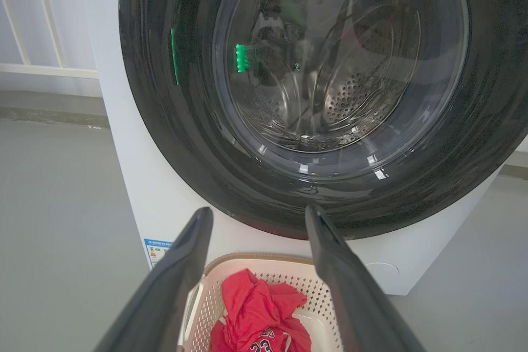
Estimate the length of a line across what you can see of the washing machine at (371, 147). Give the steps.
Real size ~ 51.0 cm
Edges: (116, 147), (515, 147)
Size in the image = 515 - 116 = 399 px
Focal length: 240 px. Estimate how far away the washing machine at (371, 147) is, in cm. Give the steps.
Distance = focal length * real size / size in the image = 240 * 51.0 / 399 = 30.7 cm
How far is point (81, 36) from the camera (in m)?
1.023
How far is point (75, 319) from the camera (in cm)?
44.6
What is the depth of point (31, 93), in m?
1.225
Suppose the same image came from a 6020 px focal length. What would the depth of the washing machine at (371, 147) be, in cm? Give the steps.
Distance = focal length * real size / size in the image = 6020 * 51.0 / 399 = 769.5 cm
